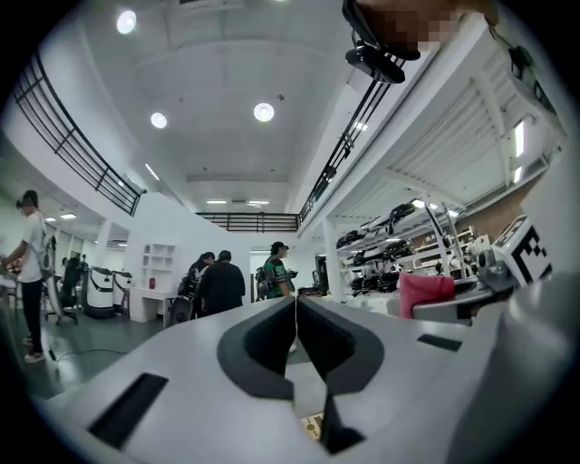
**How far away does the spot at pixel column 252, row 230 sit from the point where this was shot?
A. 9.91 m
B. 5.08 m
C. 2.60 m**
B

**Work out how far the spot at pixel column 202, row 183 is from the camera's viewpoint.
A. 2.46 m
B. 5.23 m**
B

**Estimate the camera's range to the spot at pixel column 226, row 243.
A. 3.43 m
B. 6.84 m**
A

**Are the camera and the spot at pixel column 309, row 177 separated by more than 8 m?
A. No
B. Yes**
A

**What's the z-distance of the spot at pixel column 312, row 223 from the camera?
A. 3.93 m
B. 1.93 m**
A

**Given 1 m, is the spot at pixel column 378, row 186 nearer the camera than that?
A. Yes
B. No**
B

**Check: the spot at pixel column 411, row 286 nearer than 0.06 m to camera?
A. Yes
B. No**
B

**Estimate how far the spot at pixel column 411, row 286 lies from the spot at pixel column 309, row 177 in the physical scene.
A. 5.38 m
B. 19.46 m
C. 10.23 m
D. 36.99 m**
A

